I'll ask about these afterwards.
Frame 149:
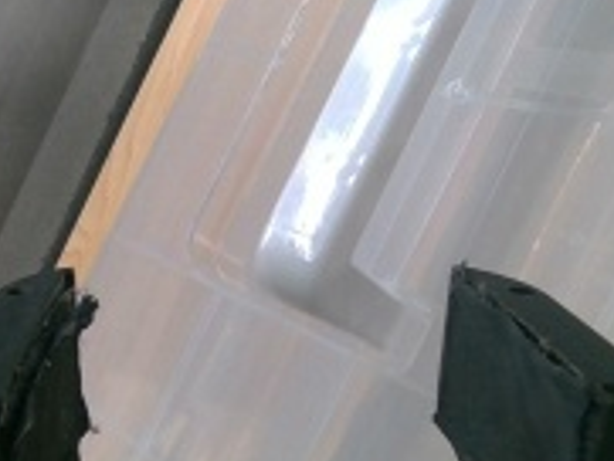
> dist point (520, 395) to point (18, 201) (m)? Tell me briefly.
I'd say 1.67 meters.
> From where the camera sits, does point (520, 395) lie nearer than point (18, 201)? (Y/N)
Y.
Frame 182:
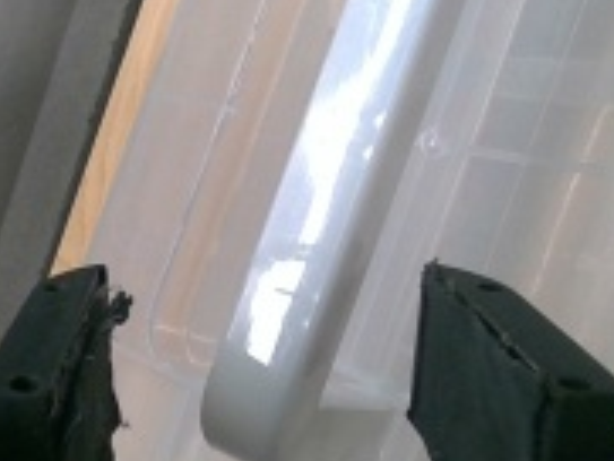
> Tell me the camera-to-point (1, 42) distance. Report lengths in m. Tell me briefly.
Depth: 1.79 meters.
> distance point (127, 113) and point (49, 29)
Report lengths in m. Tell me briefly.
roughly 1.34 meters
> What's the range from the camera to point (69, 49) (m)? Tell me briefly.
It's roughly 1.61 meters from the lens.
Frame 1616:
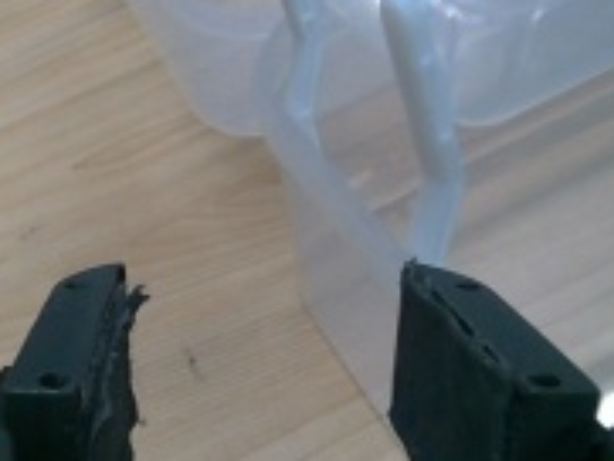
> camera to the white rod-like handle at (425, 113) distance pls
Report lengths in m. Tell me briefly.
Close to 0.16 meters.
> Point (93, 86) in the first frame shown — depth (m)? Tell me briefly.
1.61 meters from the camera.
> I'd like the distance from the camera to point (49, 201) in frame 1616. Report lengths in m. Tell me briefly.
Roughly 0.32 meters from the viewpoint.
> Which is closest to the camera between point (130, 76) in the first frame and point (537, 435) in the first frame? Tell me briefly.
Point (537, 435) in the first frame is closer.
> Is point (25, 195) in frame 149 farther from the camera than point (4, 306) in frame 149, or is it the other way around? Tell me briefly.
Point (25, 195) in frame 149 is further.
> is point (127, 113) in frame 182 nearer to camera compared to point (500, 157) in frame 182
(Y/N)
N.
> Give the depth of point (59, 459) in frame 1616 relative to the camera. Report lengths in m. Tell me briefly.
About 0.07 meters.
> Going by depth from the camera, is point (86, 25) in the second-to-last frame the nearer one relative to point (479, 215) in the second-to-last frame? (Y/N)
N.
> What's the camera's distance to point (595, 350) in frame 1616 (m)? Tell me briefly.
0.26 meters.
